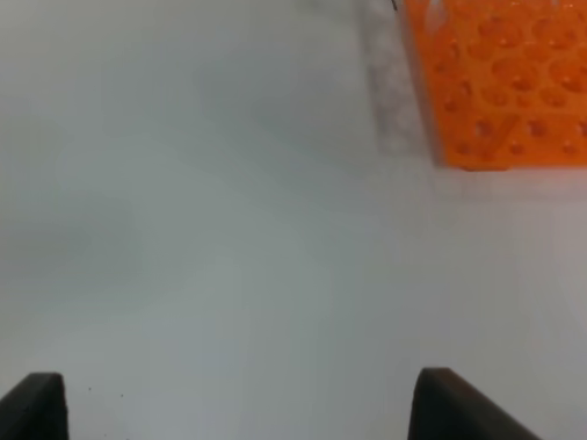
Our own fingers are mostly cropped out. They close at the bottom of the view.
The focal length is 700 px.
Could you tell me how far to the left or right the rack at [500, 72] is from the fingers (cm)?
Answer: Right by 17 centimetres.
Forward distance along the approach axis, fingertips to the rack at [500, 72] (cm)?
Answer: 35 centimetres.
